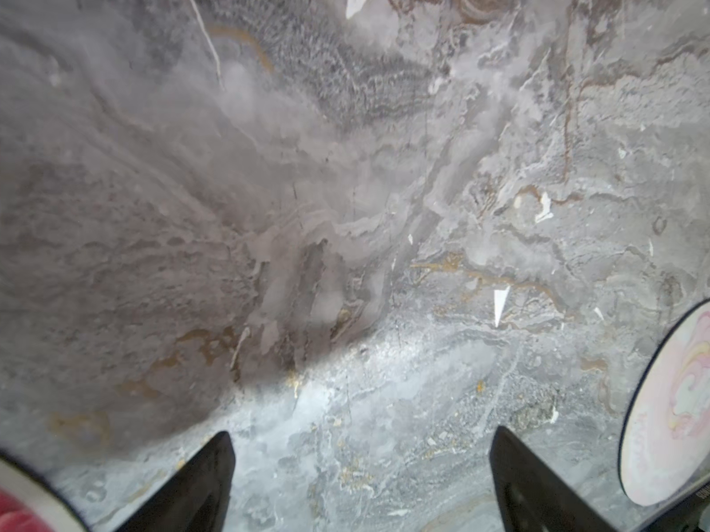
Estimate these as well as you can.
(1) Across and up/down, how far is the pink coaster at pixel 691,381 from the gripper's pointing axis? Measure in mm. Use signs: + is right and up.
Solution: (264, -96)
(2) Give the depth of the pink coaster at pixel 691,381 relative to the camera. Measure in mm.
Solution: 240
